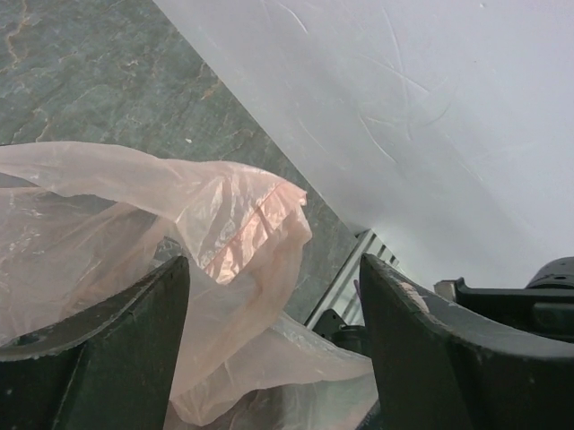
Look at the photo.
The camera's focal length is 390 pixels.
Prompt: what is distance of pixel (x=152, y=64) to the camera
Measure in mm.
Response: 613

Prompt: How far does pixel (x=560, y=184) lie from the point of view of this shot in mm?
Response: 545

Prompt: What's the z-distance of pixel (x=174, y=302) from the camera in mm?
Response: 124

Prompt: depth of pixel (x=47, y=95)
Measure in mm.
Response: 492

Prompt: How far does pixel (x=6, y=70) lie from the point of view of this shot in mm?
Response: 474

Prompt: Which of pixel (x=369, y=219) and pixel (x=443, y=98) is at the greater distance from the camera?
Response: pixel (x=369, y=219)

